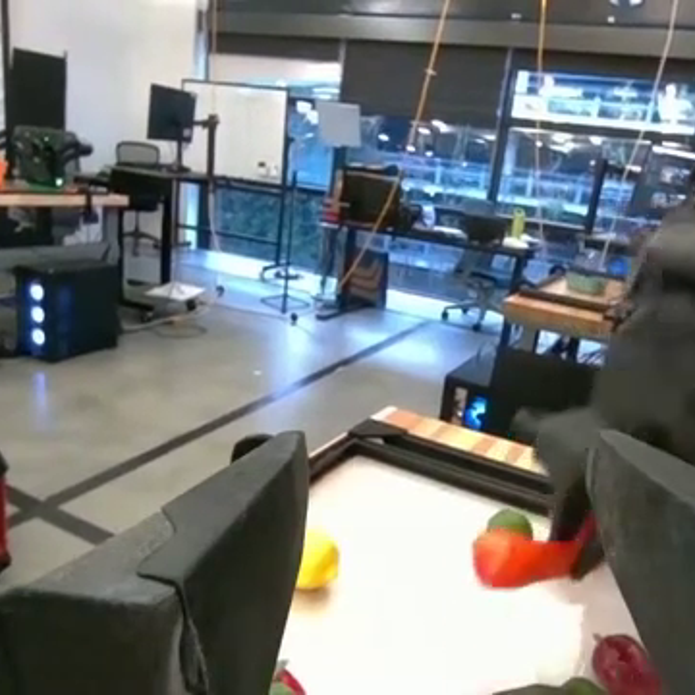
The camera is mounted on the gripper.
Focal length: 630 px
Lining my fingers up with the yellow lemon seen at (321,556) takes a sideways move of 7 cm left.
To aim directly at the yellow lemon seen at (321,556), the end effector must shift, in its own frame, down.
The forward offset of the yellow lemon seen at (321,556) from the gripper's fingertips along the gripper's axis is 34 cm.
